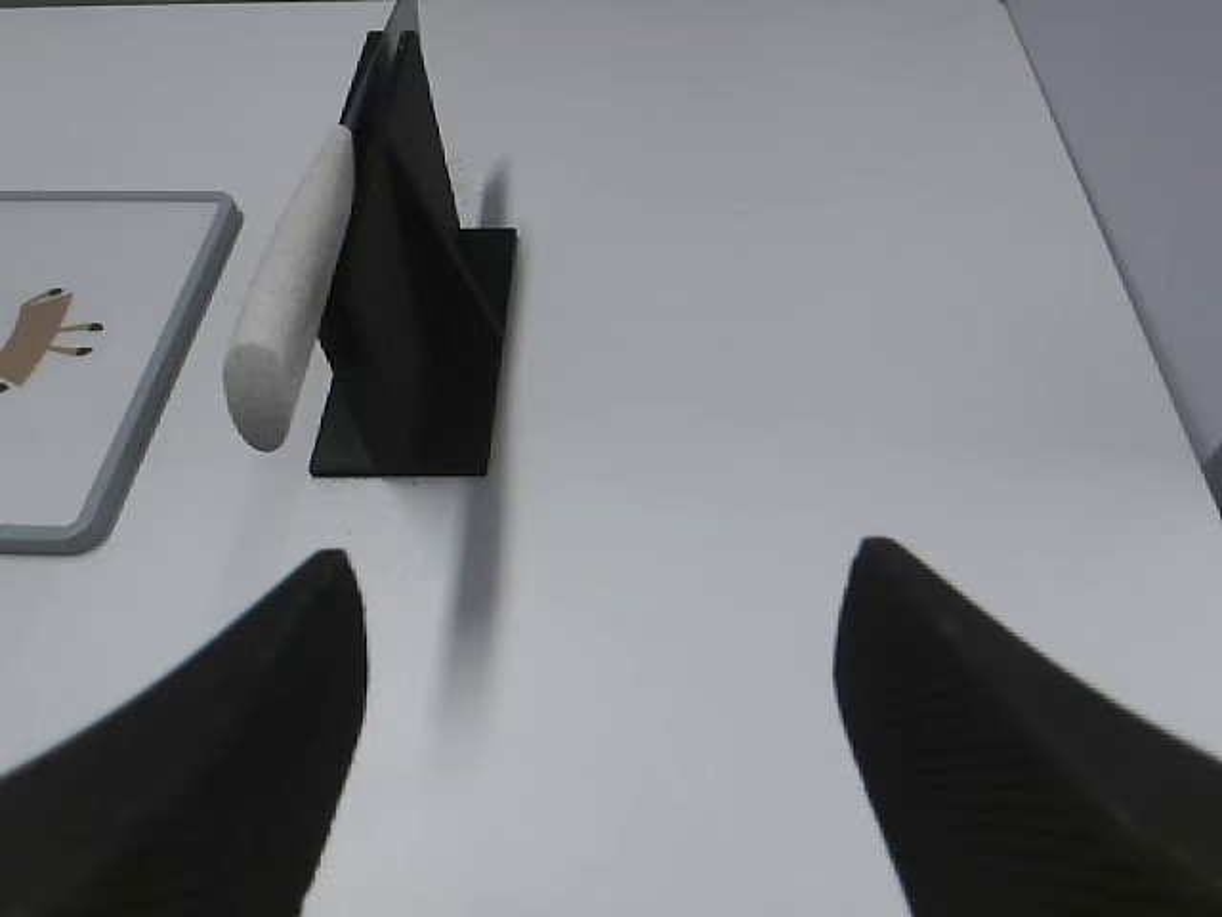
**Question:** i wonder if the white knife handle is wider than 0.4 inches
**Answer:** Yes.

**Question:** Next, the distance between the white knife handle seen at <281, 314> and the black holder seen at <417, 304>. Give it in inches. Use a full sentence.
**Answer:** Going straight from the white knife handle seen at <281, 314> to the black holder seen at <417, 304> covers 5.6 inches.

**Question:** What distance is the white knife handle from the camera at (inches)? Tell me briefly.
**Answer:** The white knife handle sits 10.6 inches from the camera.

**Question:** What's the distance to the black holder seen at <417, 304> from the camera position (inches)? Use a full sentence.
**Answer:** From the viewpoint of this photo, the black holder seen at <417, 304> is 16.1 inches away.

